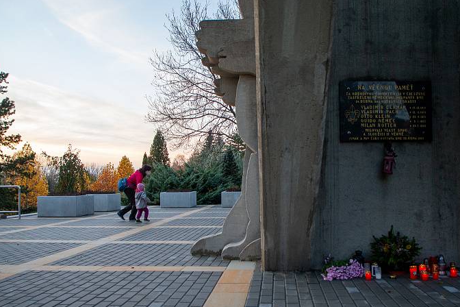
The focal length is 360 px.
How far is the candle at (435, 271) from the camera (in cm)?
484.8
